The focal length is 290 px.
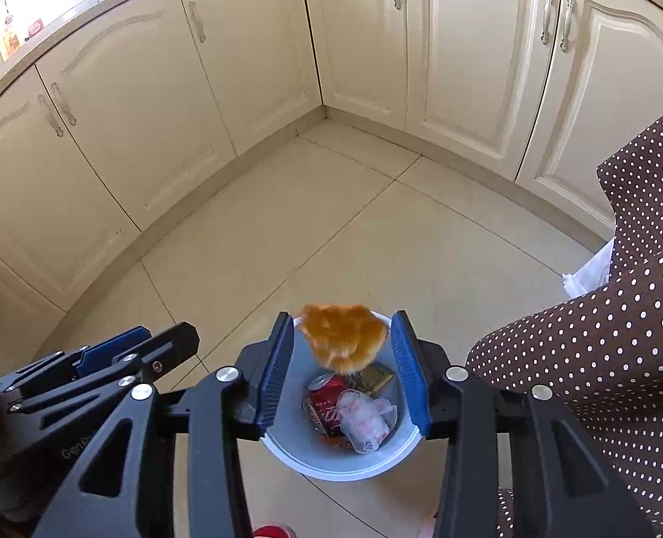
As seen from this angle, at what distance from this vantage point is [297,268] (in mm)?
785

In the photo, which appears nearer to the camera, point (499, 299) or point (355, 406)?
point (355, 406)

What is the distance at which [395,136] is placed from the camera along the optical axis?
987mm

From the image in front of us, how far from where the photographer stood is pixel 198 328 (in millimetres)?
726

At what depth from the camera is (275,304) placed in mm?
737

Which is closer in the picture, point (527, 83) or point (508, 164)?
point (527, 83)

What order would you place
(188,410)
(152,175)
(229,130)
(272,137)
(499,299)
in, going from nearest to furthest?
(188,410) < (499,299) < (152,175) < (229,130) < (272,137)

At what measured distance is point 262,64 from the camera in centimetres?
79.1

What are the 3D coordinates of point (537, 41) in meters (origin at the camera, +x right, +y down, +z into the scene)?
(0.460, -0.500, 0.382)

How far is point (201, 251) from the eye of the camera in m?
0.86

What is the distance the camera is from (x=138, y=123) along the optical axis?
2.039 ft

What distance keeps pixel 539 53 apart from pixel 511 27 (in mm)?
90

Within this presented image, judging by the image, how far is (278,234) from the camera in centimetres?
85.8

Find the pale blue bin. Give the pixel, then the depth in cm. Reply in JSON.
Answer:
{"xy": [340, 468], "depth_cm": 33.4}

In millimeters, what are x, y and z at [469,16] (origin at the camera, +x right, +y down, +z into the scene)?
(330, -602, 452)

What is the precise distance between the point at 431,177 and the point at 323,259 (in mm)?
461

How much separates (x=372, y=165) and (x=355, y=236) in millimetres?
313

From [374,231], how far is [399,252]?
97 millimetres

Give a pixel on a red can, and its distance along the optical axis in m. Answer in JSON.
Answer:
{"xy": [325, 403], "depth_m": 0.517}
